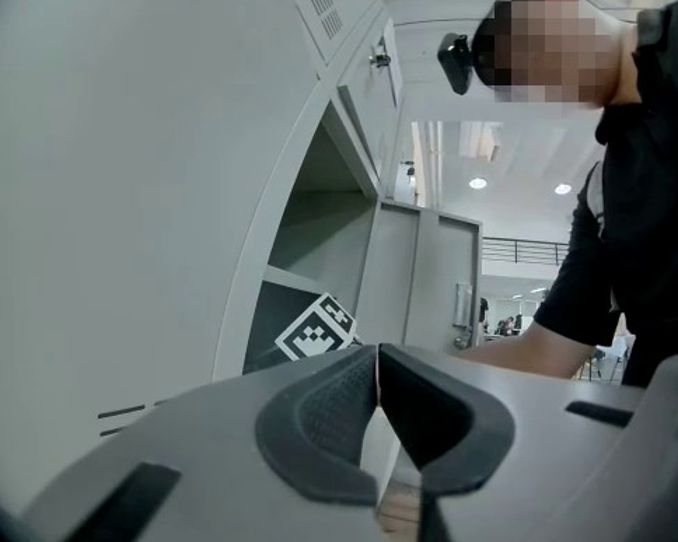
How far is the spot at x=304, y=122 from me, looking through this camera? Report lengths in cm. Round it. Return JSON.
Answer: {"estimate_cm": 19}
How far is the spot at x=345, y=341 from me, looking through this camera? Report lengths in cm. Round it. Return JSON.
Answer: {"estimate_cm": 24}
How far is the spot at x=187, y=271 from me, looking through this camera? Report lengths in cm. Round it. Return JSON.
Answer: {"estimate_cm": 12}
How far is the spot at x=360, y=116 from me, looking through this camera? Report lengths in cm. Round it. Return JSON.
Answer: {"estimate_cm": 28}
